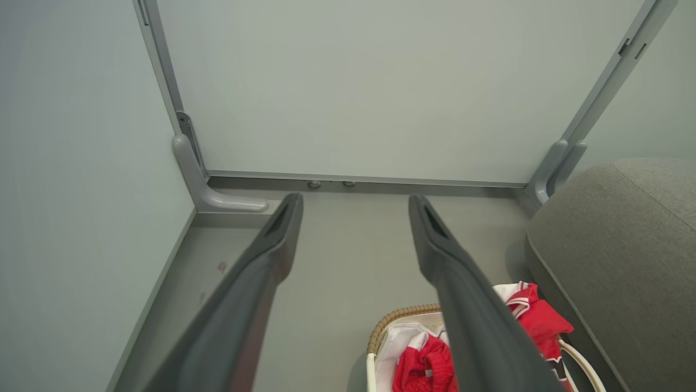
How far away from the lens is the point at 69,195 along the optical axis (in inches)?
10.56

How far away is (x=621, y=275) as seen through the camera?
38.5 cm

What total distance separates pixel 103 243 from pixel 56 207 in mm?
83

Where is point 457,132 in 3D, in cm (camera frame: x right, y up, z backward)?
(27.8, 14.2, -67.4)

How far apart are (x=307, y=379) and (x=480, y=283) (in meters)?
0.48

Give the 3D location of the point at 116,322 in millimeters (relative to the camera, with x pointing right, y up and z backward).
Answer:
(-318, -185, -345)

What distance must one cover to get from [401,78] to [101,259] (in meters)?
0.60

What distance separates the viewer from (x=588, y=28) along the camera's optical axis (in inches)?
21.07

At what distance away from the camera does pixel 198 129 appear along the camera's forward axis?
605 mm

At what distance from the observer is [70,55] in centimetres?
25.8

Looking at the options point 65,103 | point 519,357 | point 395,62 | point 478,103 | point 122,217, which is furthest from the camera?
point 478,103

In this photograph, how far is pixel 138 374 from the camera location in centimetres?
40.9

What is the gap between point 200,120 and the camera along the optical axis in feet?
1.94

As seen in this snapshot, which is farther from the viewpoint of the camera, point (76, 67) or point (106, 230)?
point (106, 230)

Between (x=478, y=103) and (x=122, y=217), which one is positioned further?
(x=478, y=103)

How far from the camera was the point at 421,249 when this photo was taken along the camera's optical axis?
0.291ft

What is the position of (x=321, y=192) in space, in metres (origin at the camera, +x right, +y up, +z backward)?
(-0.081, -0.015, -0.791)

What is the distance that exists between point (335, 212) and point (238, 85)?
390 millimetres

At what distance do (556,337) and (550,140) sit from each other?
21.99 inches

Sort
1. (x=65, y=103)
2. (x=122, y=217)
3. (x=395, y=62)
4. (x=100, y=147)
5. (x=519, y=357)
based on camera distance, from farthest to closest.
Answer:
(x=395, y=62), (x=122, y=217), (x=100, y=147), (x=65, y=103), (x=519, y=357)

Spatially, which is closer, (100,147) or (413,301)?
(100,147)

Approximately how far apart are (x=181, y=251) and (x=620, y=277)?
0.82 m

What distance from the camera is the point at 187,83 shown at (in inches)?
21.09
